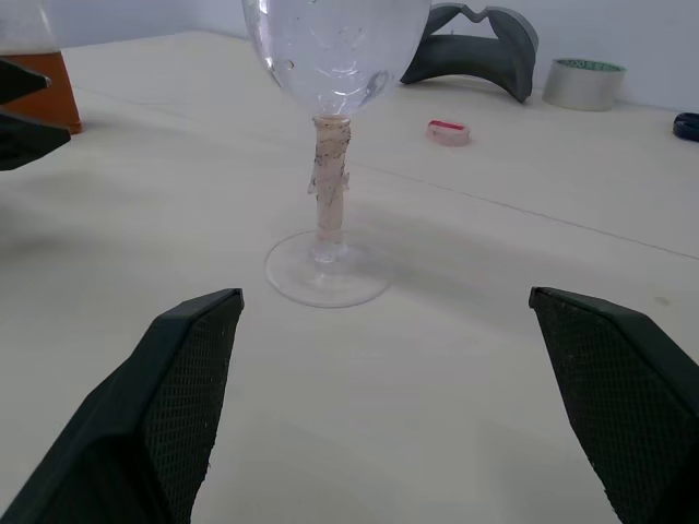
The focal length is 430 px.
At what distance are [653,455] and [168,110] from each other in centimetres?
46.1

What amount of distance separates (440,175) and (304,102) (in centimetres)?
18.3

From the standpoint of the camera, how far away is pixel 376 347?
180 millimetres

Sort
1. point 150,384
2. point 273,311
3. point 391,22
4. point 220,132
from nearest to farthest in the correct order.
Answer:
point 150,384 < point 391,22 < point 273,311 < point 220,132

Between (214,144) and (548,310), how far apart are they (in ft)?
1.055

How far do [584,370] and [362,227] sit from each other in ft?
0.603

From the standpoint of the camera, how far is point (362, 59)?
155 millimetres

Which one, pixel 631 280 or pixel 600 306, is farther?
pixel 631 280

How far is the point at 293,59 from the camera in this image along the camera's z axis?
15.4cm

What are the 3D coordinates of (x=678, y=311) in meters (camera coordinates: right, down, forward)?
(0.158, 0.024, 0.203)

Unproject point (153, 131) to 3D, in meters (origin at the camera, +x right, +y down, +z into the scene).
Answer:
(-0.169, -0.115, 0.377)

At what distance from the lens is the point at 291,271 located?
219 mm

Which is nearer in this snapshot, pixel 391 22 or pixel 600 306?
pixel 600 306

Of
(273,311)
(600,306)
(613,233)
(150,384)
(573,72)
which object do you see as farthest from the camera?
(573,72)

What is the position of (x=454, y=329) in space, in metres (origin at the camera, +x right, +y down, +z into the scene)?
(0.048, 0.030, 0.190)

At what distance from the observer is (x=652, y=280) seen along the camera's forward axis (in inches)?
8.85

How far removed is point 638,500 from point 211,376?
7.3 centimetres

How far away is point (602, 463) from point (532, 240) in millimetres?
195

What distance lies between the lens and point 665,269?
23.4 cm

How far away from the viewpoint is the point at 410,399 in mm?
156

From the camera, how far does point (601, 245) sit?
0.253m

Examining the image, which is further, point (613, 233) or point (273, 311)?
point (613, 233)

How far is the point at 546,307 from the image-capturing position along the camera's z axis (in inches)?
3.80
